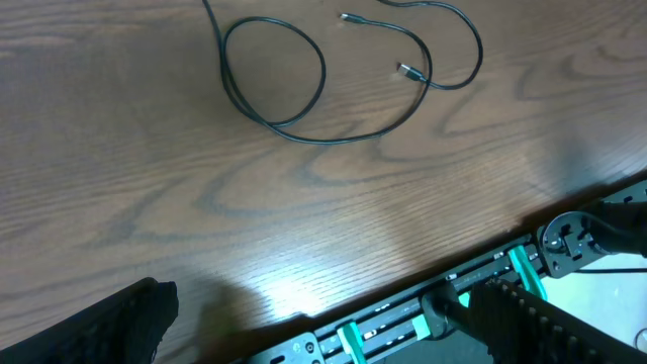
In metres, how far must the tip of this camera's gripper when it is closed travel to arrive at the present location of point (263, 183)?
0.29

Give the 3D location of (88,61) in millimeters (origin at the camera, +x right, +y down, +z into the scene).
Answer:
(-260, -132, 356)

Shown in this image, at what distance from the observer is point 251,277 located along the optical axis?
0.36 metres

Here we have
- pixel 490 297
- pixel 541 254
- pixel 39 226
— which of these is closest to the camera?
pixel 490 297

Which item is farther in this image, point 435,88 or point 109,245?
point 435,88

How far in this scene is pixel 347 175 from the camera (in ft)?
1.31

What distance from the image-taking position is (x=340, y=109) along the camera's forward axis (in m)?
0.41

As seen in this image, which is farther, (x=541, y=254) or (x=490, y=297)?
(x=541, y=254)

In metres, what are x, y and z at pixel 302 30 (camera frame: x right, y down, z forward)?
(-0.029, -0.189, 0.409)

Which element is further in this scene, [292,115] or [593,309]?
[593,309]

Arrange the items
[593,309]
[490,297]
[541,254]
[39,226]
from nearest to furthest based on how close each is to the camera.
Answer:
[490,297]
[39,226]
[541,254]
[593,309]

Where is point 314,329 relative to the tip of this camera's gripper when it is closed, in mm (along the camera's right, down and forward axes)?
(-11, 129, 267)

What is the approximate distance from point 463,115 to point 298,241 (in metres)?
0.27

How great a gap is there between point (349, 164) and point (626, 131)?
437 mm

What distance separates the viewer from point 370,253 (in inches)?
15.51

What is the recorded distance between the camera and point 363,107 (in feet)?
1.35

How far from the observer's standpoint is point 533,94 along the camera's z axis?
46.6cm

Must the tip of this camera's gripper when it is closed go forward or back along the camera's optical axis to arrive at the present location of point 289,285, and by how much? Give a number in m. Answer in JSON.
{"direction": "forward", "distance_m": 0.276}

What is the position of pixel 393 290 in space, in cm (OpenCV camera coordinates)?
(8.1, 13.0, 39.4)

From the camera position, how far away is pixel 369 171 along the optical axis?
40.5cm

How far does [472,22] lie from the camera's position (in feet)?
1.51

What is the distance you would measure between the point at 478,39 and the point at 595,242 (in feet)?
1.01

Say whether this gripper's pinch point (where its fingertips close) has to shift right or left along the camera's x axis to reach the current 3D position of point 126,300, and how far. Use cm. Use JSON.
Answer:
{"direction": "left", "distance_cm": 4.5}

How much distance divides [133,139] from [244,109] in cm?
12.3

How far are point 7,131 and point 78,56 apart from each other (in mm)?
105

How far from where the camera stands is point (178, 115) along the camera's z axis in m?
0.37

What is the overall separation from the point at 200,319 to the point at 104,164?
19.4 centimetres
